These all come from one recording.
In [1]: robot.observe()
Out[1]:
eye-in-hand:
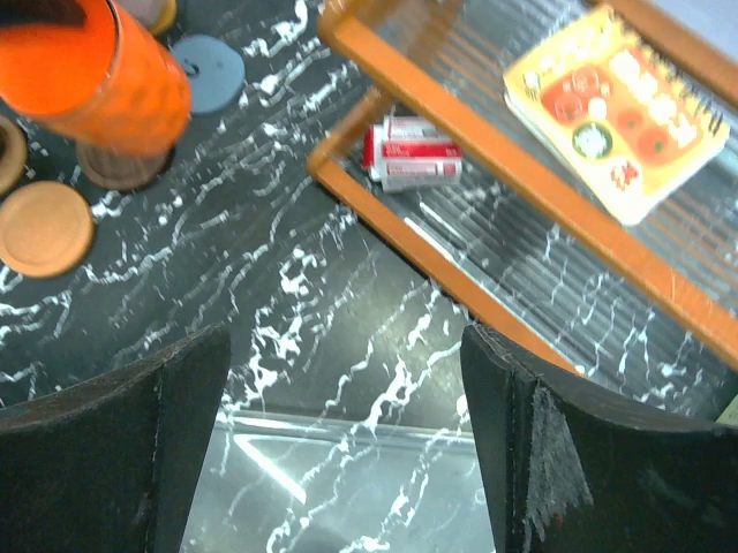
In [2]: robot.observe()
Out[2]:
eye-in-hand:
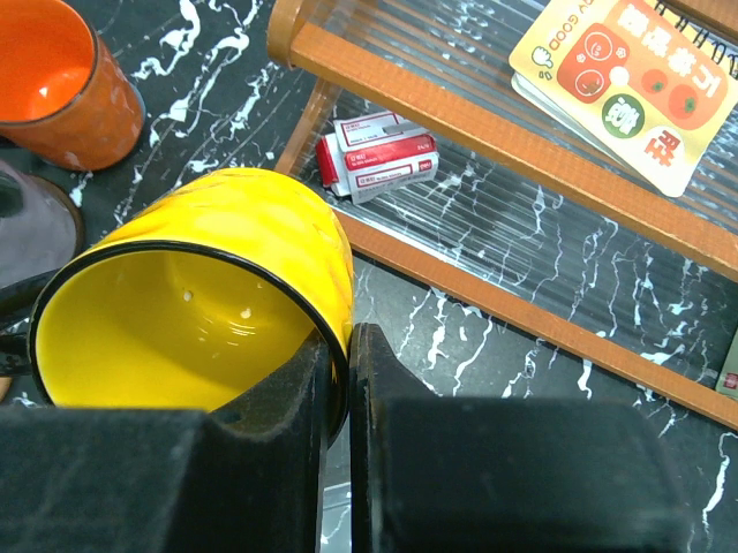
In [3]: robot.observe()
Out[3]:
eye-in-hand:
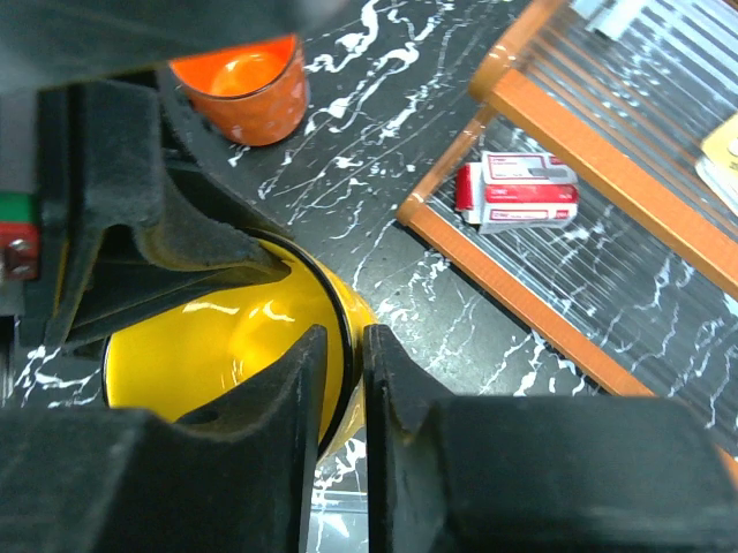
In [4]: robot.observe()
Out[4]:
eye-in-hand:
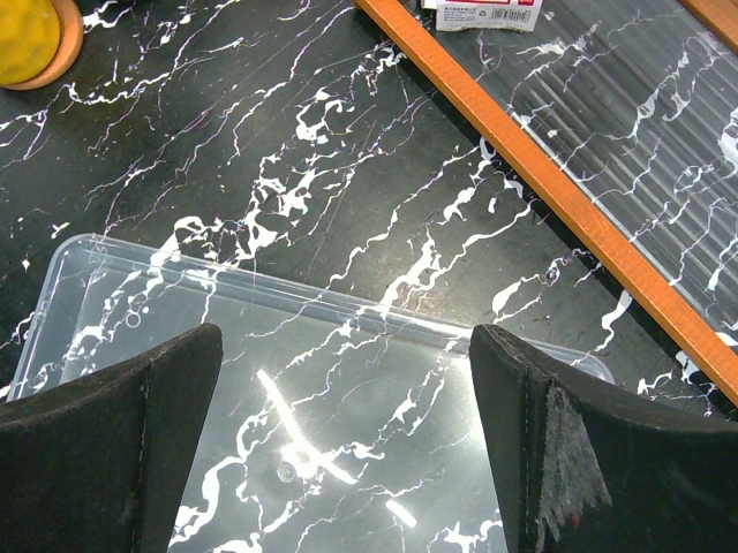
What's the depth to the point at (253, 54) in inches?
The range from the camera to the point at (253, 54) is 13.3 in.
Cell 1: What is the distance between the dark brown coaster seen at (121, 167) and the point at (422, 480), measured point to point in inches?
The actual distance between the dark brown coaster seen at (121, 167) and the point at (422, 480) is close to 15.3 in.
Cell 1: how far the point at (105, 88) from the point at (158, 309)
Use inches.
As the crow flies, the point at (105, 88) to the point at (158, 309) is 8.0 in.
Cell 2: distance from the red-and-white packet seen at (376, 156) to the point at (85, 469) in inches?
Between the red-and-white packet seen at (376, 156) and the point at (85, 469), the distance is 12.5 in.
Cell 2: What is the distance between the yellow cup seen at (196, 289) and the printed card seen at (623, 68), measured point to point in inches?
The real-world distance between the yellow cup seen at (196, 289) and the printed card seen at (623, 68) is approximately 8.7 in.
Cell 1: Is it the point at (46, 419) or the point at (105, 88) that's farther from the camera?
For the point at (46, 419) versus the point at (105, 88), the deeper object is the point at (105, 88).
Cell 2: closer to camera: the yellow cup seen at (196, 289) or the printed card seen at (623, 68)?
Depth-wise, of the yellow cup seen at (196, 289) and the printed card seen at (623, 68), the nearer is the yellow cup.
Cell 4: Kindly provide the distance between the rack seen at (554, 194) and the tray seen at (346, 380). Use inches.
Straight-line distance, the rack seen at (554, 194) to the tray seen at (346, 380): 7.1 in.
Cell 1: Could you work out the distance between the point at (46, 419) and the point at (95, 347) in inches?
The 3D distance between the point at (46, 419) and the point at (95, 347) comes to 15.2 in.
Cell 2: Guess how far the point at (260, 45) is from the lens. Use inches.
Seen from the camera, the point at (260, 45) lies at a depth of 14.7 in.
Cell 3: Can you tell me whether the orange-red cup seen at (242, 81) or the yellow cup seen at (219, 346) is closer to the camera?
Between the orange-red cup seen at (242, 81) and the yellow cup seen at (219, 346), the lens is nearest to the yellow cup.
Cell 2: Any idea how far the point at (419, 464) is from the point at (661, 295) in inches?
Between the point at (419, 464) and the point at (661, 295), the distance is 17.0 in.
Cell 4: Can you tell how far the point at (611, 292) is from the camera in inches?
The z-distance from the camera to the point at (611, 292) is 11.9 in.
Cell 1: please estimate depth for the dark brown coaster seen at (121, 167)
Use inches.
The picture puts the dark brown coaster seen at (121, 167) at a depth of 16.5 in.
